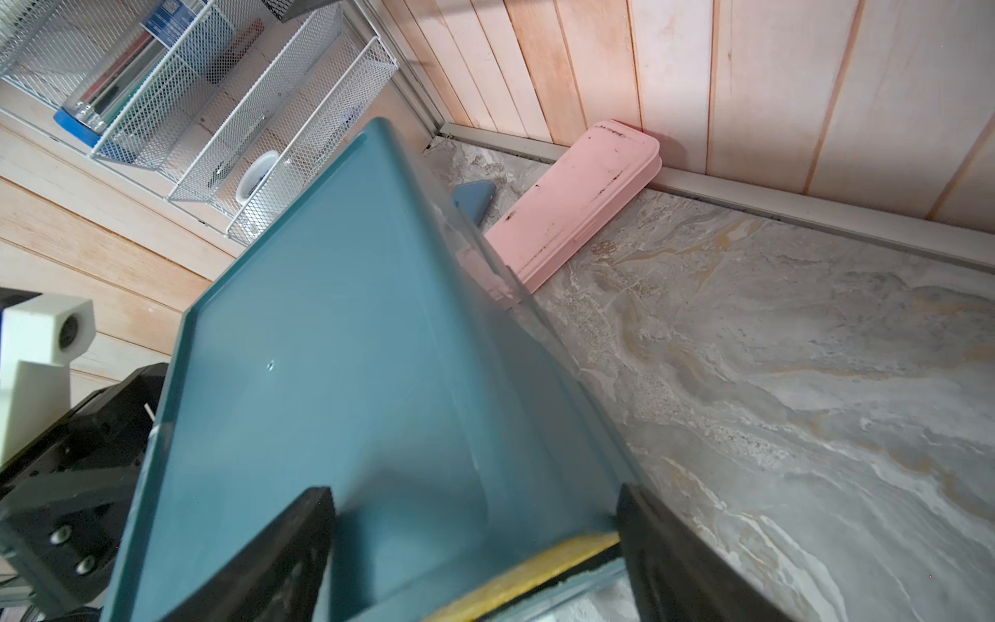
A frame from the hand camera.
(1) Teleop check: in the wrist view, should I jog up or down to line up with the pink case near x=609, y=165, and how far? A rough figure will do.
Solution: In the wrist view, the vertical jog that puts the tool tip in line with the pink case near x=609, y=165 is 0.05 metres up.
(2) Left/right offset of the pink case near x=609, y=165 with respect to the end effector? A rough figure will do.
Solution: The side offset from the fingertips to the pink case near x=609, y=165 works out to 0.13 metres right.
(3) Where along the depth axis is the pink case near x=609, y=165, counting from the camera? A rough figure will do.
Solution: The image puts the pink case near x=609, y=165 at a depth of 0.35 metres.
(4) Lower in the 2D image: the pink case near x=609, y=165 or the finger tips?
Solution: In the 2D image, the finger tips appear lower than the pink case near x=609, y=165.
